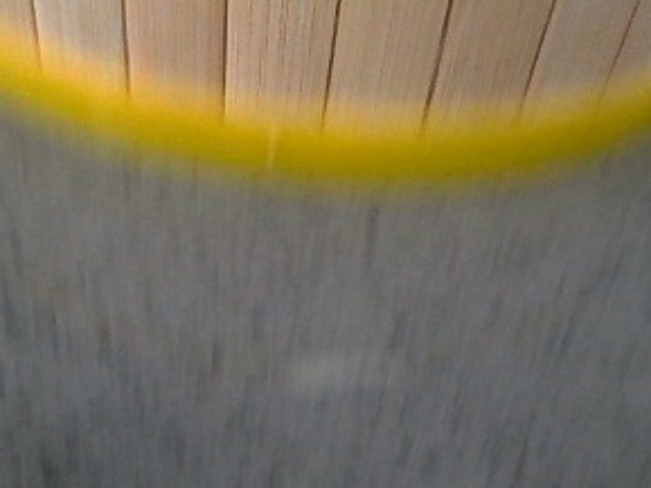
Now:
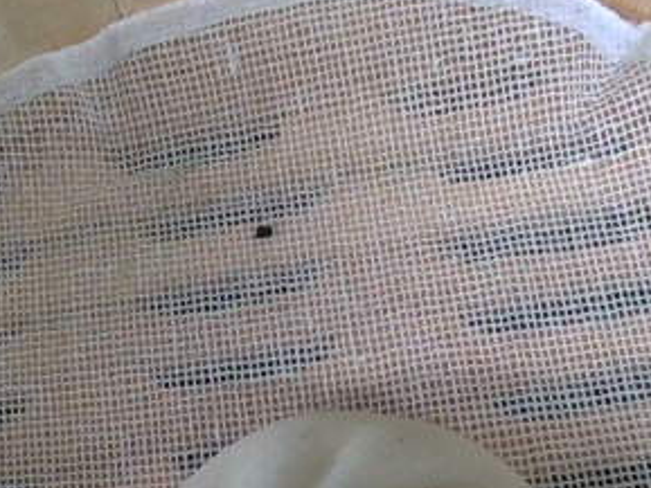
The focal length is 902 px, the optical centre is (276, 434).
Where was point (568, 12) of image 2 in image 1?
out of view
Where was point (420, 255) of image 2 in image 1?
out of view
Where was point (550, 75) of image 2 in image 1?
out of view
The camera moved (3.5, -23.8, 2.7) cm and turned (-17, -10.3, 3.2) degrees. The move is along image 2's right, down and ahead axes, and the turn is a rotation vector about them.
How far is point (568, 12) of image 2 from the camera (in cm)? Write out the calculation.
Same point in image 1: out of view, so can't triangulate
Depth by eye ~ 13.0 cm
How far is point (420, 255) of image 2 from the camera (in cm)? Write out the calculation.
Same point in image 1: out of view, so can't triangulate
Depth by eye ~ 14.3 cm
